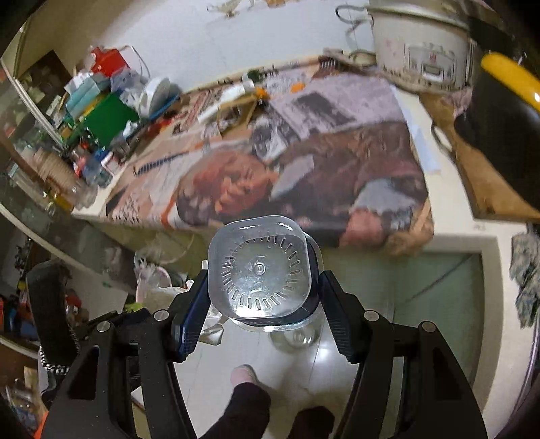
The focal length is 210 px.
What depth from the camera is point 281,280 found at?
9.5 cm

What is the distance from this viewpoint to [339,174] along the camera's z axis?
0.856 feet

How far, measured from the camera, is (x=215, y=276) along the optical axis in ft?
0.335

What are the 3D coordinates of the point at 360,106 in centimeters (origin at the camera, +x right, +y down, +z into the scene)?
(19.0, -22.9, 32.8)

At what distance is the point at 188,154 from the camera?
436 mm

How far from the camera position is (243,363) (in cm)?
85.1

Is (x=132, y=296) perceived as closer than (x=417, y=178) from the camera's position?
No

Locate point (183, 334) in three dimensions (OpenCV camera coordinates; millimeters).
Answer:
(-31, 42, 66)

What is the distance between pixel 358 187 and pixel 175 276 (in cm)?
120.3

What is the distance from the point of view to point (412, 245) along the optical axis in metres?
0.194

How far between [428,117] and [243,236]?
405mm

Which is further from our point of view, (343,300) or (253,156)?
(253,156)

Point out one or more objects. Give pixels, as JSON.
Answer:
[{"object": "clear plastic container", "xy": [259, 268]}]

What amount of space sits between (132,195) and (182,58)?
553 millimetres

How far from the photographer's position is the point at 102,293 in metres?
1.411

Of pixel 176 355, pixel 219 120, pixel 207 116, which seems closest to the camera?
pixel 176 355

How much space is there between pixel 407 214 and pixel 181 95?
2.742 ft

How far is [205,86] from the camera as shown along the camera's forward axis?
0.641 m
